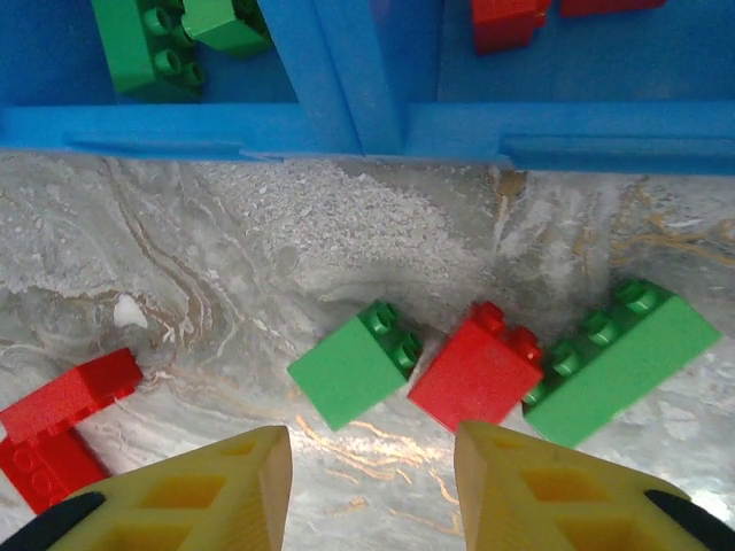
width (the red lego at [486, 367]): 3 centimetres
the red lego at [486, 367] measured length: 5 centimetres
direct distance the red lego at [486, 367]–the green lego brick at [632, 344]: 5 centimetres
